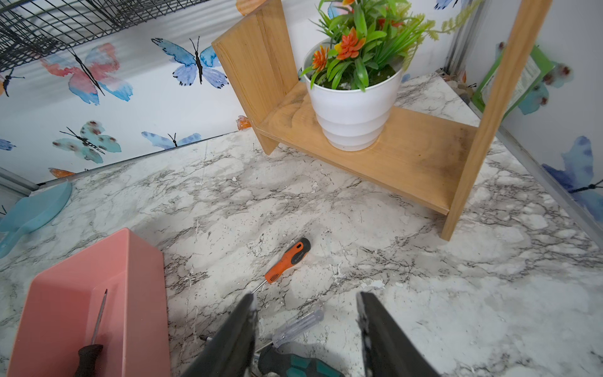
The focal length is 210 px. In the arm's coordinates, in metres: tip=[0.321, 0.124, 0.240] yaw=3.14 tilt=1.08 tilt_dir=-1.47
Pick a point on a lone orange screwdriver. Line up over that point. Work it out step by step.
Lone orange screwdriver: pixel (288, 259)
Where the gripper would land: (336, 333)
Gap right in the picture ≈ -0.063 m
Gap up in the picture ≈ 0.087 m
Picture right, in the arm's axes = (cos(yaw), sin(yaw)) = (cos(3.14), sin(3.14)) = (-1.000, 0.002)
Picture up, in the arm's axes = (-sin(yaw), cos(yaw)) = (-0.002, -1.000)
Move = gap right × picture right + gap up × picture up = -0.063 × (-1.000, 0.002) + 0.087 × (-0.002, -1.000) = (0.063, -0.087) m
Target = tip + move = (0.321, 0.124) + (0.063, -0.087) = (0.384, 0.037) m
Length of the move = √(0.063² + (-0.087)²) = 0.107 m
Lined up to begin with (within 0.02 m)? 0.107 ≥ 0.02, so no
